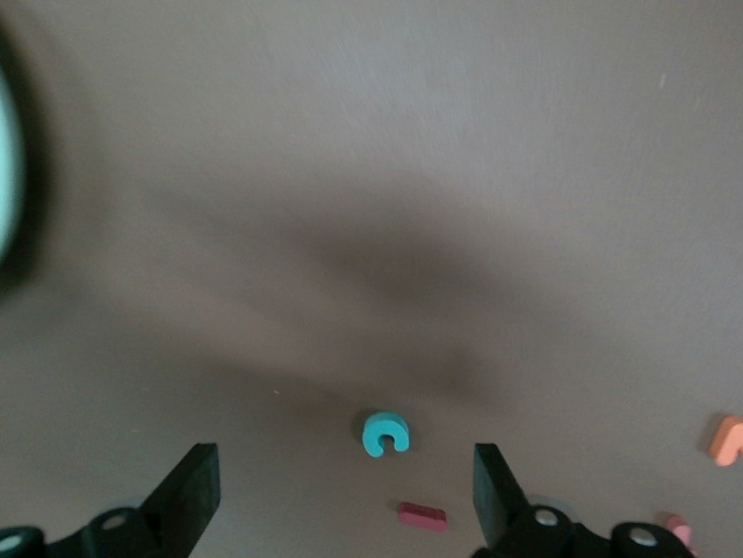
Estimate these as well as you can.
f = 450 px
How far is it from the fingertips to the small orange foam letter at (726, 446)?
1. 318 millimeters
2. 138 millimeters
3. 210 millimeters
3

